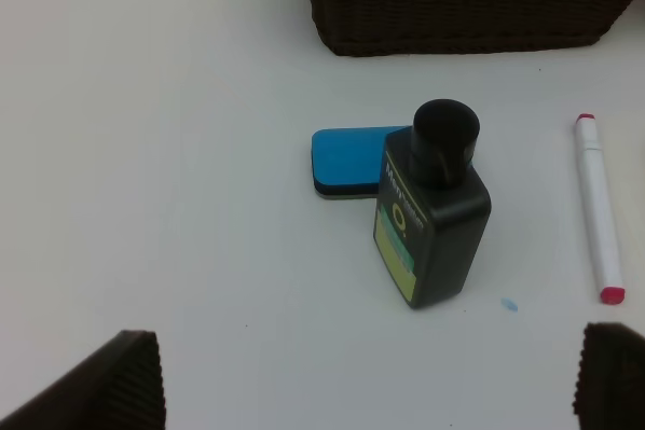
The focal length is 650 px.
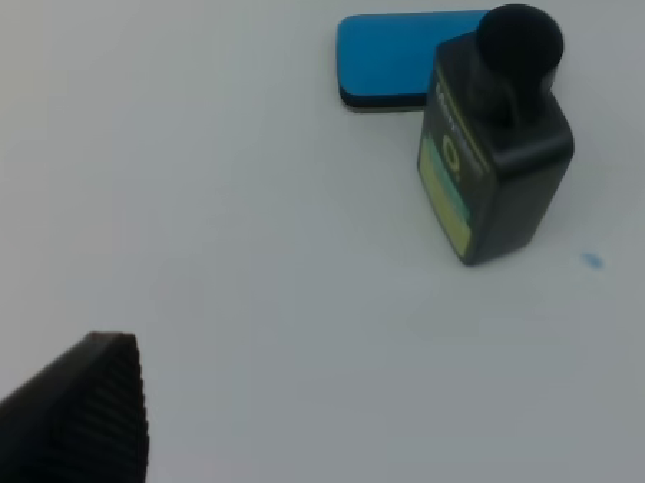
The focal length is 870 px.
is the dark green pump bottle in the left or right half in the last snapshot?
Right.
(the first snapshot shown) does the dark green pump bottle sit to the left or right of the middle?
Right.
